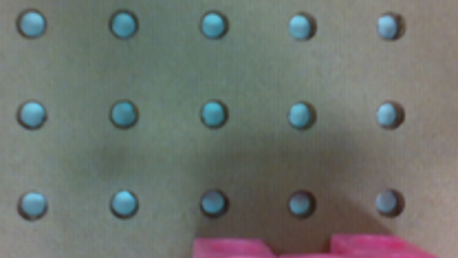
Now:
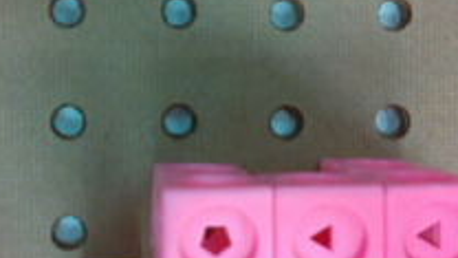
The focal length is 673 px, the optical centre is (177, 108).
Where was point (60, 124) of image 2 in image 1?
[117, 205]
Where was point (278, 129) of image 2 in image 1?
[295, 208]
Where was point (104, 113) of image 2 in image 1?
[153, 198]
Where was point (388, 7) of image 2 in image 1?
[385, 108]
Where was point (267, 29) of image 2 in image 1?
[286, 129]
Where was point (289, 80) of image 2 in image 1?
[304, 170]
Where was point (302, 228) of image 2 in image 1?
out of view
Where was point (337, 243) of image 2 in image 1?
out of view
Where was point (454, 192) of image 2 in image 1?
out of view
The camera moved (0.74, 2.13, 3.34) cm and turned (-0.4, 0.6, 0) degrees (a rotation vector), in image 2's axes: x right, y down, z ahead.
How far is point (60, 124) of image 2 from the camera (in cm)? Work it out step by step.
Same point in image 1: (117, 205)
Lens distortion: small
Without the rotation = (117, 205) rotated by (0.4, -0.6, 0) degrees = (110, 200)
Disparity in y = 200 - 124 = 76 px
Pixels from centre = 200 - 108 = 92 px
Depth = (focal length * move down - pixels from centre * move ahead) / disparity = (673 * 2.13 - 92 * 3.34) / 76 = (1433.49 - 307.28) / 76 = 1126.21 / 76 = 14.8 cm
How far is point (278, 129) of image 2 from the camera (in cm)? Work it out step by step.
Same point in image 1: (295, 208)
Lens distortion: small
Without the rotation = (295, 208) rotated by (0.4, -0.6, 0) degrees = (288, 203)
Disparity in y = 203 - 129 = 74 px
Pixels from centre = 203 - 108 = 95 px
Depth = (focal length * move down - pixels from centre * move ahead) / disparity = (673 * 2.13 - 95 * 3.34) / 74 = (1433.49 - 317.3) / 74 = 1116.19 / 74 = 15.1 cm
